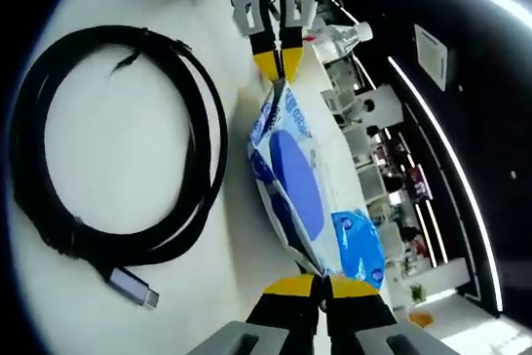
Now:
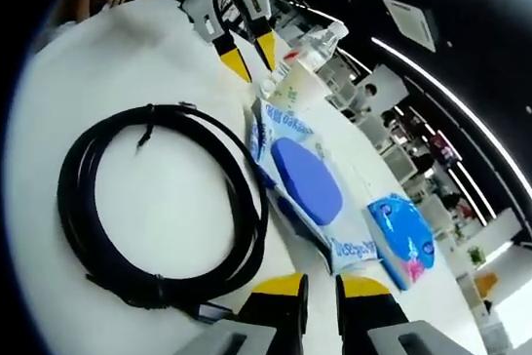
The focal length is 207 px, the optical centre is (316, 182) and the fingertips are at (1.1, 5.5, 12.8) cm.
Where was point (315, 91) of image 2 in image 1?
[317, 79]
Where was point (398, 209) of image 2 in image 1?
[359, 227]
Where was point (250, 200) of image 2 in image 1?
[208, 163]
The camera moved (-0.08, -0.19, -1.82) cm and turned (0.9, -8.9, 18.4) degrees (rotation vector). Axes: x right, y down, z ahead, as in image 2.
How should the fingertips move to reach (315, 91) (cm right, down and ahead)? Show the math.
In image 1: (317, 79)
Lens distortion: small
Corrected for the turn = (317, 79) rotated by (-0.9, 8.9, -18.4) degrees = (317, 83)
Shift in y = 83 - 91 = -8 px, too small to triangulate
Depth by eye ≈ 27.4 cm
Right of the camera ≈ -0.2 cm
Down from the camera ≈ -13.0 cm
Offset = (right, down, depth) - fingertips = (-0.2, -13.0, 27.4) - (1.1, 5.5, 12.8) = (-1.3, -18.5, 14.6) cm
Between the fingers? no
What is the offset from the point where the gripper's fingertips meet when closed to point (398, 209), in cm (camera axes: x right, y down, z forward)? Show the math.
In image 1: (359, 227)
Lens distortion: small
Corrected for the turn = (359, 227) rotated by (-0.9, 8.9, -18.4) degrees = (407, 211)
Shift in x = 407 - 398 = 9 px, too small to triangulate
Depth by eye ≈ 27.1 cm
Right of the camera ≈ 11.4 cm
Down from the camera ≈ 3.6 cm
Offset = (right, down, depth) - fingertips = (11.4, 3.6, 27.1) - (1.1, 5.5, 12.8) = (10.3, -1.9, 14.3) cm
Between the fingers? no
